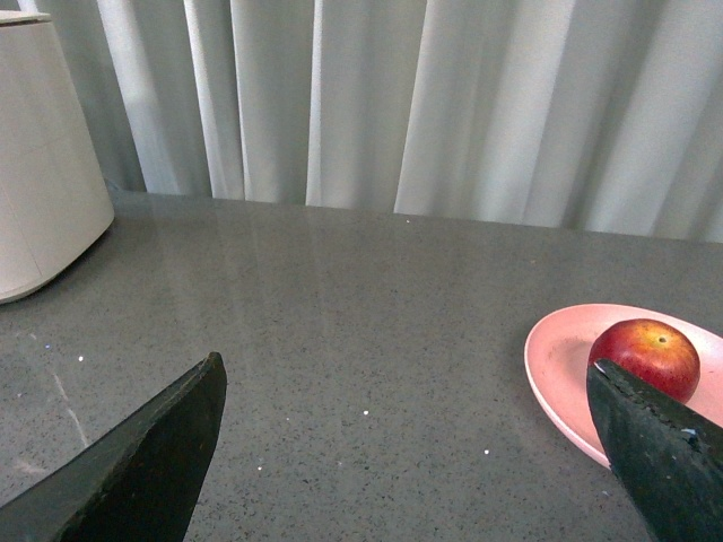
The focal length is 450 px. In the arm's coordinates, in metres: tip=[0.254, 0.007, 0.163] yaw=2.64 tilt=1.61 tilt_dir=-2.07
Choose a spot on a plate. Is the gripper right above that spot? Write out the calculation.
Plate: pixel (560, 339)
Where the gripper would land: below the picture
Error right in the picture ≈ 0.204 m
Error up in the picture ≈ 0.298 m
Picture right, in the arm's axes = (cos(yaw), sin(yaw)) = (cos(2.64), sin(2.64)) = (-0.877, 0.481)
Picture up, in the arm's axes = (-sin(yaw), cos(yaw)) = (-0.481, -0.877)
Move = error right × picture right + error up × picture up = 0.204 × (-0.877, 0.481) + 0.298 × (-0.481, -0.877) = (-0.322, -0.163) m
New position = tip + move = (0.254, 0.007) + (-0.322, -0.163) = (-0.068, -0.156) m
Distance to move = √((-0.322)² + (-0.163)²) = 0.361 m
Lined up (within 0.02 m)? 0.361 ≥ 0.02, so no
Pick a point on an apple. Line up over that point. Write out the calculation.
Apple: pixel (646, 347)
Where the gripper would land: below the picture
Error right in the picture ≈ 0.228 m
Error up in the picture ≈ 0.213 m
Picture right, in the arm's axes = (cos(yaw), sin(yaw)) = (cos(2.64), sin(2.64)) = (-0.877, 0.481)
Picture up, in the arm's axes = (-sin(yaw), cos(yaw)) = (-0.481, -0.877)
Move = error right × picture right + error up × picture up = 0.228 × (-0.877, 0.481) + 0.213 × (-0.481, -0.877) = (-0.302, -0.077) m
New position = tip + move = (0.254, 0.007) + (-0.302, -0.077) = (-0.048, -0.070) m
Distance to move = √((-0.302)² + (-0.077)²) = 0.312 m
Already lined up (within 0.02 m)? 0.312 ≥ 0.02, so no
